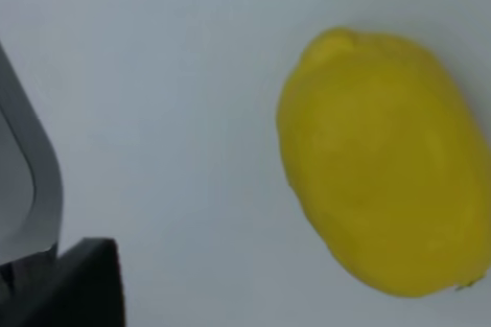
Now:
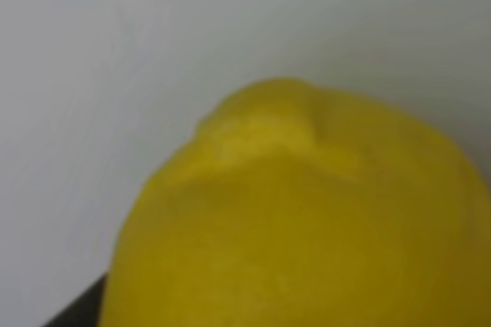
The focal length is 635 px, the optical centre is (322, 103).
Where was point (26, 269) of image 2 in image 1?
[180, 148]
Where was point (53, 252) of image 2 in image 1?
[200, 133]
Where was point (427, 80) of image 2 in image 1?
out of view
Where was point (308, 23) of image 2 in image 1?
out of view
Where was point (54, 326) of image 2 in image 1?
on the gripper
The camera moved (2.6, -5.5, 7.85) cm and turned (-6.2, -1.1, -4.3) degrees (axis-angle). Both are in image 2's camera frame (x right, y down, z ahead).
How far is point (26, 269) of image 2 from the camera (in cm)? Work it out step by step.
Match in image 1: (180, 148)
Lens distortion: small
With the camera's turn undone = (180, 148) rotated by (6.2, 1.1, 4.3) degrees = (192, 69)
Shift in y = 69 − 269 = -200 px
Pixels from centre = 69 − 103 = -34 px
Depth = (focal length × move down − pixels from centre × move ahead) / shift = (635 × (-5.5) − (-34) × 7.85) / (-200) = (-3492.5 − (-266.9)) / (-200) = -3225.6 / (-200) = 16.1 cm
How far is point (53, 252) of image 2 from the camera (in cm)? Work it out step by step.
Match in image 1: (200, 133)
Lens distortion: small
With the camera's turn undone = (200, 133) rotated by (6.2, 1.1, 4.3) degrees = (213, 56)
Shift in y = 56 − 252 = -196 px
Pixels from centre = 56 − 103 = -47 px
Depth = (focal length × move down − pixels from centre × move ahead) / shift = (635 × (-5.5) − (-47) × 7.85) / (-196) = (-3492.5 − (-368.95)) / (-196) = -3123.55 / (-196) = 15.9 cm
